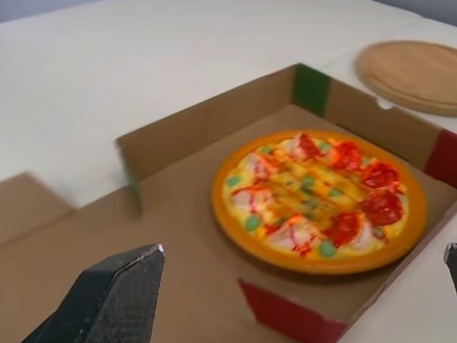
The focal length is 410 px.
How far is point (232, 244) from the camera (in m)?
0.300
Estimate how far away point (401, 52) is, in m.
0.561
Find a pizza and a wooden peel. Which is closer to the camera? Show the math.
Pizza: at (312, 196), depth ≈ 32.0 cm
Wooden peel: at (433, 78), depth ≈ 51.0 cm
Depths: 32.0 < 51.0
Answer: pizza
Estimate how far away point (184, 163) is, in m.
0.364
